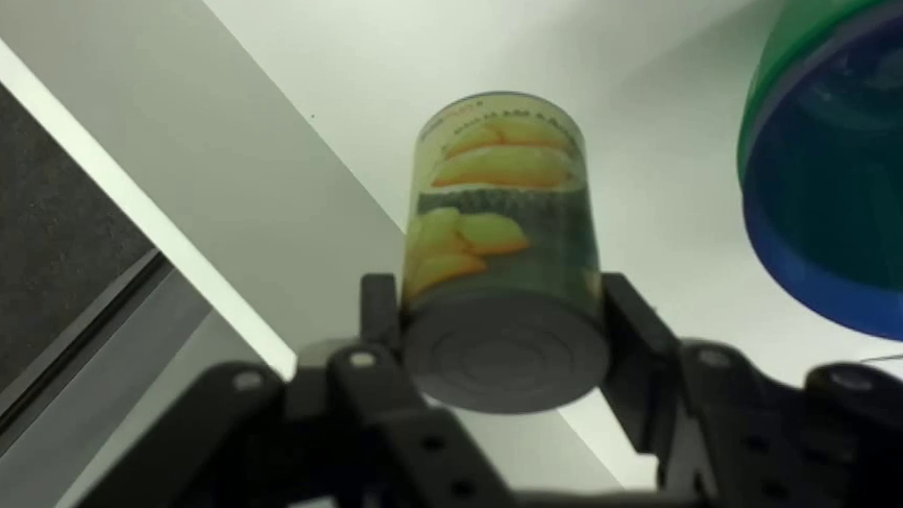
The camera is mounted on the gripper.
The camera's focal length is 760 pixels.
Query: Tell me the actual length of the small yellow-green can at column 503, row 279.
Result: I make the small yellow-green can at column 503, row 279 about 7.4 cm.
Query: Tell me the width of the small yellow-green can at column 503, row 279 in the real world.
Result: It measures about 4.0 cm.
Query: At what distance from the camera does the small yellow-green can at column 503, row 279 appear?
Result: Maybe 14.5 cm.
